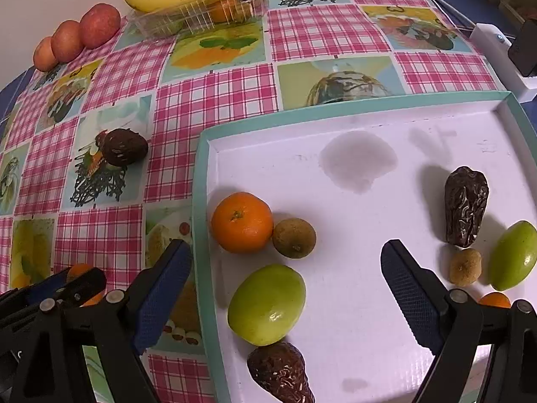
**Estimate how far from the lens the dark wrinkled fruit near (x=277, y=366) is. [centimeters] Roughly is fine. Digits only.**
11

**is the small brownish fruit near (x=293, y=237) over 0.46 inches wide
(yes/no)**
Yes.

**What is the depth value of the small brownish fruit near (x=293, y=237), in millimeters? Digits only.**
149

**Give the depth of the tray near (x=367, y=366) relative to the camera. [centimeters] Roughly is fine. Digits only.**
13

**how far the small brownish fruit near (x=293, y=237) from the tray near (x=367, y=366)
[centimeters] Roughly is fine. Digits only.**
10

